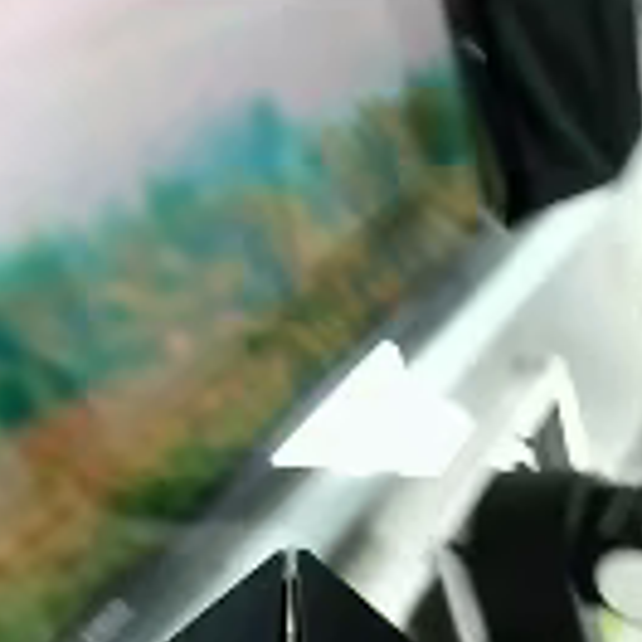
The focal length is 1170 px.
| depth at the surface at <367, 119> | 732 mm. |
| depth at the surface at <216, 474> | 600 mm. |
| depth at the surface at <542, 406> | 876 mm. |
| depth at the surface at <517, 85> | 799 mm. |
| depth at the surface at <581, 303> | 1000 mm. |
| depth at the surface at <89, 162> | 530 mm. |
